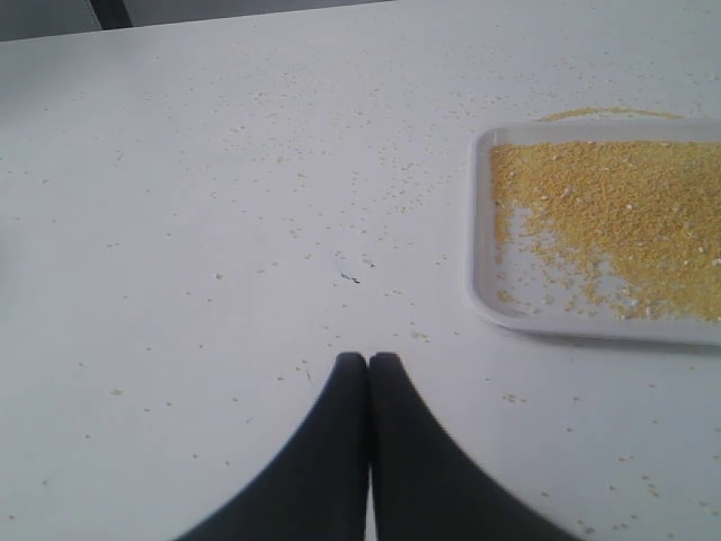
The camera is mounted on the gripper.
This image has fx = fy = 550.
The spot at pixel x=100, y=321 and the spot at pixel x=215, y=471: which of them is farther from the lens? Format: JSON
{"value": "spot at pixel x=100, y=321"}
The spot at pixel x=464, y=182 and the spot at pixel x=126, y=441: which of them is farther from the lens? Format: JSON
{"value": "spot at pixel x=464, y=182"}
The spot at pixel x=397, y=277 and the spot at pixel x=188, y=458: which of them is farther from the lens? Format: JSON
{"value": "spot at pixel x=397, y=277"}
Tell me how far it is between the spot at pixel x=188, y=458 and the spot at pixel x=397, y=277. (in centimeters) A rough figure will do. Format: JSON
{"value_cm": 15}
